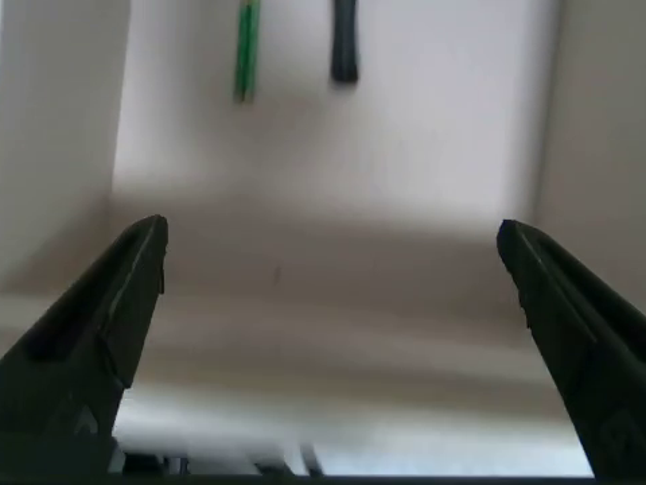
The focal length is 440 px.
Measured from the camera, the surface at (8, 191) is 0.20m away.
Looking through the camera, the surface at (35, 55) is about 0.21m away.
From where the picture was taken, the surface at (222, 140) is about 0.34m away.
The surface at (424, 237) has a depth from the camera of 0.35m.
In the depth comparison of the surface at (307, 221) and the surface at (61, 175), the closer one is the surface at (61, 175).
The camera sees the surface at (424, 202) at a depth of 0.36m.
